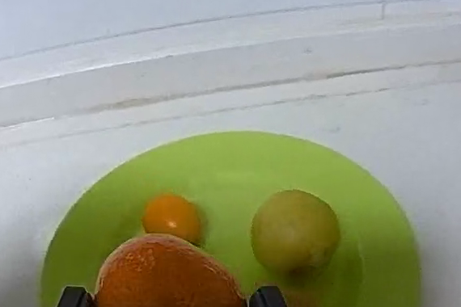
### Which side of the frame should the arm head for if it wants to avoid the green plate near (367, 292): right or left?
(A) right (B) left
(B)

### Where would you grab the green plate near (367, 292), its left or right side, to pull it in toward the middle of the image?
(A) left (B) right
(A)

